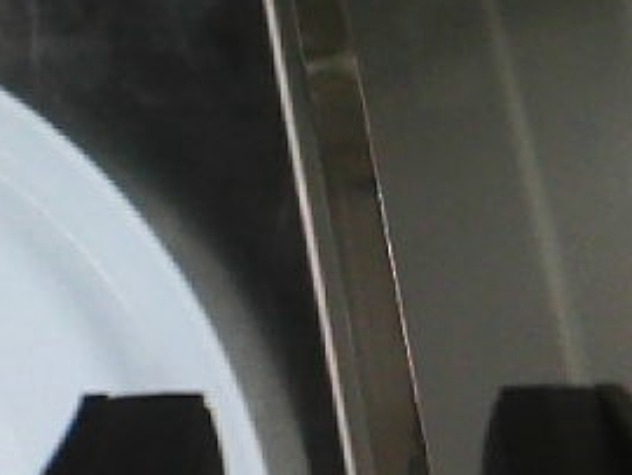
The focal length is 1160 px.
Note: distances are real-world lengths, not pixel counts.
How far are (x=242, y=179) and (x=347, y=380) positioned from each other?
0.117 feet

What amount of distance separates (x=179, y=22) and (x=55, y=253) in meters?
0.04

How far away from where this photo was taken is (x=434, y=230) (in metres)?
1.05

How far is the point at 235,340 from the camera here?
0.18 m

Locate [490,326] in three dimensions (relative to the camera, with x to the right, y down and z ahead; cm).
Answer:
(15.4, 7.8, 103.1)

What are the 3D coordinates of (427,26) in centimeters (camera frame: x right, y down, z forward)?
(10.5, -20.0, 108.7)

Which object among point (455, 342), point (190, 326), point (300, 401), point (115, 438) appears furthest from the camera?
point (455, 342)

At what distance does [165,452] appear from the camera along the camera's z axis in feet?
0.33

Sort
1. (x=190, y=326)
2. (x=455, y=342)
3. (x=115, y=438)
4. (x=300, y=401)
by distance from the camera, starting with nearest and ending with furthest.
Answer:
(x=115, y=438) → (x=190, y=326) → (x=300, y=401) → (x=455, y=342)

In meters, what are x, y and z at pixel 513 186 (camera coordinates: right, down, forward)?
(0.179, -0.047, 1.051)

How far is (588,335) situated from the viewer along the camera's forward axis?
1022 millimetres

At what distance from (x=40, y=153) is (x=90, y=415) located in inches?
2.70

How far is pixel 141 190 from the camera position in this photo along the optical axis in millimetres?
184

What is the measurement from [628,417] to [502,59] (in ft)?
3.26

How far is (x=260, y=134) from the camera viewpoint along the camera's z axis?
0.18m

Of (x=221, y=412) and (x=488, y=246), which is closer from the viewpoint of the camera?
(x=221, y=412)

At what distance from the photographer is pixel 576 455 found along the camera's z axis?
0.10m

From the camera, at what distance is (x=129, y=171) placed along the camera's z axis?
0.18 m

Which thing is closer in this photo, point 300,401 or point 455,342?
point 300,401

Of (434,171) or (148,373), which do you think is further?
(434,171)

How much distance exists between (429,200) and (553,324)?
155 mm

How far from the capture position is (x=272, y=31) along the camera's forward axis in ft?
0.61

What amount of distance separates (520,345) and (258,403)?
868 mm
